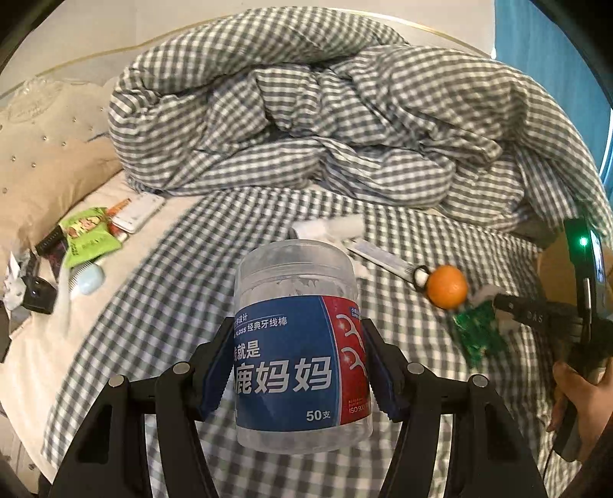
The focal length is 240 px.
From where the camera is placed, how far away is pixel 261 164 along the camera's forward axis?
383 mm

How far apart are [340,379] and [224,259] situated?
0.26 m

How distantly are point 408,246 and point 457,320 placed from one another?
0.14 meters

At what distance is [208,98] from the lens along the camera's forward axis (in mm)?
328

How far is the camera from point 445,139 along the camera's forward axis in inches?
12.08

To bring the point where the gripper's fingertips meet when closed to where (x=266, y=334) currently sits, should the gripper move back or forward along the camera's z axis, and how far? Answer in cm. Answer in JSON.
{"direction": "back", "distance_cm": 4.7}

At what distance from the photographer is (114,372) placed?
17.2 centimetres

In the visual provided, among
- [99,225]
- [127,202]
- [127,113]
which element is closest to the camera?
[127,113]

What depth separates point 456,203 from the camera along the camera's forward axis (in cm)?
37.4

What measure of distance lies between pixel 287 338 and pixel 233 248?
263 mm

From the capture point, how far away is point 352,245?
1.067ft

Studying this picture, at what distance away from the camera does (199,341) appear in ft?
0.71

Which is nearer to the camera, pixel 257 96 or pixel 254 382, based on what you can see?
pixel 254 382

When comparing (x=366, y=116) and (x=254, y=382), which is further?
(x=366, y=116)

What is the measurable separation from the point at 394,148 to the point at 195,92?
0.37 metres

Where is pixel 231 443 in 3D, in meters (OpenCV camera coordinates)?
(-0.055, 0.150, 0.148)

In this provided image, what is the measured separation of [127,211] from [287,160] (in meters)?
0.32

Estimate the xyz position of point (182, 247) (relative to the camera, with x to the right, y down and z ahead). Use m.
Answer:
(-0.163, -0.021, 0.306)

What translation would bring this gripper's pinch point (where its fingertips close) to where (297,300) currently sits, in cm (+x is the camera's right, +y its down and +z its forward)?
(0.0, -2.0, -4.2)

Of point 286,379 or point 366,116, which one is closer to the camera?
point 286,379

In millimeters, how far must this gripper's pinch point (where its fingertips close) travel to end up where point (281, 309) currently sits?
47

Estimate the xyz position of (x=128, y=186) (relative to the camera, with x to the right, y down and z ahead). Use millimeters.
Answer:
(-436, -195, 471)

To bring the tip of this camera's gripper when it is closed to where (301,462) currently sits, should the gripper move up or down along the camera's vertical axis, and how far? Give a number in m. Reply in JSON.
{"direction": "down", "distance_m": 0.124}

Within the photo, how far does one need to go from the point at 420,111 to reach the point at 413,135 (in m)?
0.05

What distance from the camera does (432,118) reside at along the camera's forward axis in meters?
0.29

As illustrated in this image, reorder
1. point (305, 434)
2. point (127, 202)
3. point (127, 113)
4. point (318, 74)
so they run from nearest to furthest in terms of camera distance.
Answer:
point (305, 434) → point (127, 113) → point (318, 74) → point (127, 202)

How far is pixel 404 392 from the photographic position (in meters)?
0.07
